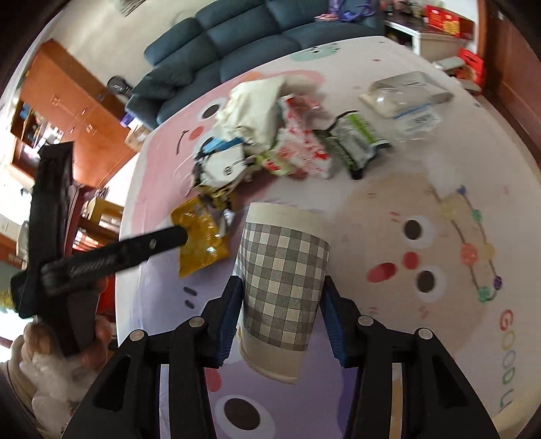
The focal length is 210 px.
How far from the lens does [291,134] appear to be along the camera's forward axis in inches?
6.86

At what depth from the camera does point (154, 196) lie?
0.984ft

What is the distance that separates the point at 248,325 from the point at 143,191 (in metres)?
0.346

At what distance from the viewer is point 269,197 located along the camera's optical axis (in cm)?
21.1

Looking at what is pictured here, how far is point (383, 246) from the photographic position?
15.5cm

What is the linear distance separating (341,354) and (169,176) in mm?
340

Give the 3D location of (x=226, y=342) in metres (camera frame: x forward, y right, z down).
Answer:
(0.076, -0.022, 0.046)

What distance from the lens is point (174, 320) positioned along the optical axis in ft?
0.657

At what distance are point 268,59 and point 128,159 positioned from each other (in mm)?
2246

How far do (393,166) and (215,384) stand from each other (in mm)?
276

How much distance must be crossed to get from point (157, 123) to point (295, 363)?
1.897 metres

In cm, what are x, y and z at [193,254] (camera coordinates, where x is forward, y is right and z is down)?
(19.6, -8.6, 2.2)

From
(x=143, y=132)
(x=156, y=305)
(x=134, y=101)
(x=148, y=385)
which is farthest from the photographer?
(x=143, y=132)

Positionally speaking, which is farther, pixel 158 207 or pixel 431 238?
pixel 158 207

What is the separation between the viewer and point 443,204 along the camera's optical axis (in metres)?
0.144

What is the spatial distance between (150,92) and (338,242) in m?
1.813

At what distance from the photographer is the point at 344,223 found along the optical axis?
0.174 m

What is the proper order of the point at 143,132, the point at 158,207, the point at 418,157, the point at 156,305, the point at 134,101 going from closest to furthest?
the point at 418,157
the point at 156,305
the point at 158,207
the point at 134,101
the point at 143,132

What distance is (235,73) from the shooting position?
1150 millimetres

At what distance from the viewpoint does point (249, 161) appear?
0.189 meters

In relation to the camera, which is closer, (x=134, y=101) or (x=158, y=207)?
(x=158, y=207)

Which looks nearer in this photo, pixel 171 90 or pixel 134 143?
pixel 171 90

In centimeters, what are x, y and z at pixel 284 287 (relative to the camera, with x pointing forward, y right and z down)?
(10.0, 0.3, 2.7)
